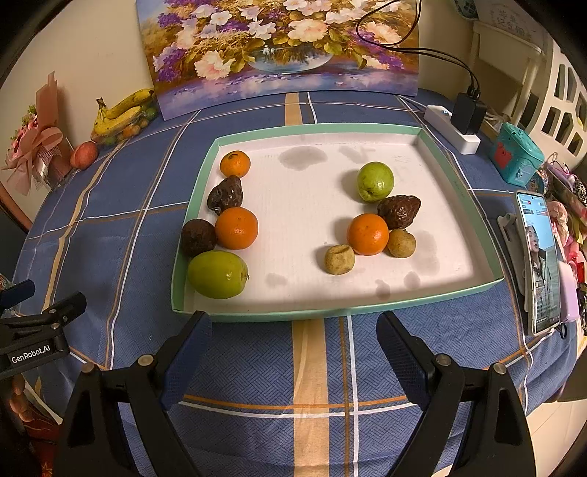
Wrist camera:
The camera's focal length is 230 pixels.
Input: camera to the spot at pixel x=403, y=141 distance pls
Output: 10.3 in
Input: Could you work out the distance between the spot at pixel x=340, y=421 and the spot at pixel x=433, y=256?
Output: 6.5 in
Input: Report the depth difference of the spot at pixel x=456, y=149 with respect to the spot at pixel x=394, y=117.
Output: -1.7 in
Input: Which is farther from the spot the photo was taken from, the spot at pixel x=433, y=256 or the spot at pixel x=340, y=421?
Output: the spot at pixel x=433, y=256
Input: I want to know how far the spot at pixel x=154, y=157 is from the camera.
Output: 12.3 in
